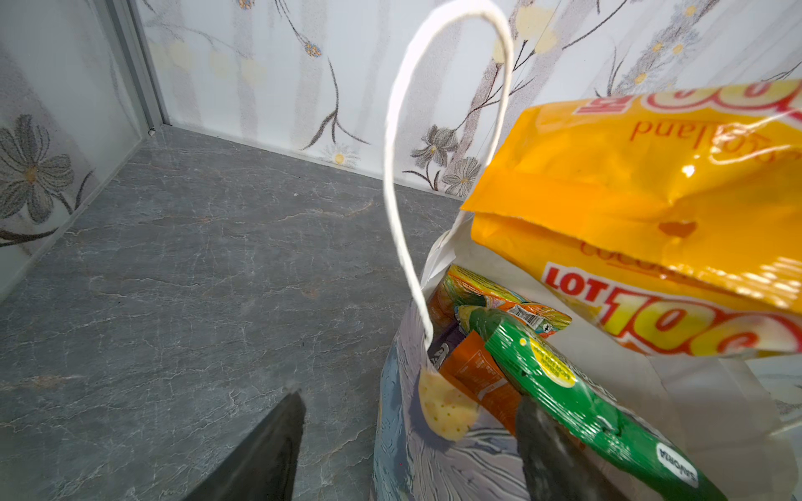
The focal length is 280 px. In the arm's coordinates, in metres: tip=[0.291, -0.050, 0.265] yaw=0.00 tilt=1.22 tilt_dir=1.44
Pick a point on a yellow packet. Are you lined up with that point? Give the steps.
Yellow packet: pixel (639, 197)
Spot straight below the gripper: (316, 480)
Error right in the picture ≈ 0.048 m
Error up in the picture ≈ 0.041 m
Picture right, in the arm's axes = (cos(yaw), sin(yaw)) = (cos(0.00), sin(0.00)) = (1.000, 0.000)
Picture up, in the arm's axes = (-sin(yaw), cos(yaw)) = (0.000, 1.000)
Move = error right * picture right + error up * picture up = 0.048 * (1.000, 0.000) + 0.041 * (0.000, 1.000) = (0.048, 0.041) m
Target = tip + move = (0.291, -0.050) + (0.048, 0.041) = (0.339, -0.009) m
Length of the move = sqrt(0.048^2 + 0.041^2) = 0.063 m
Lined up (within 0.02 m)? 0.063 >= 0.02, so no
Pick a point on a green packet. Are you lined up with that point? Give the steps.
Green packet: pixel (539, 371)
Spot straight below the gripper: (316, 480)
Error right in the picture ≈ 0.074 m
Error up in the picture ≈ 0.024 m
Picture right, in the arm's axes = (cos(yaw), sin(yaw)) = (cos(0.00), sin(0.00)) = (1.000, 0.000)
Picture up, in the arm's axes = (-sin(yaw), cos(yaw)) = (0.000, 1.000)
Move = error right * picture right + error up * picture up = 0.074 * (1.000, 0.000) + 0.024 * (0.000, 1.000) = (0.074, 0.024) m
Target = tip + move = (0.291, -0.050) + (0.074, 0.024) = (0.365, -0.026) m
Length of the move = sqrt(0.074^2 + 0.024^2) = 0.078 m
Lined up (within 0.02 m)? 0.078 >= 0.02, so no
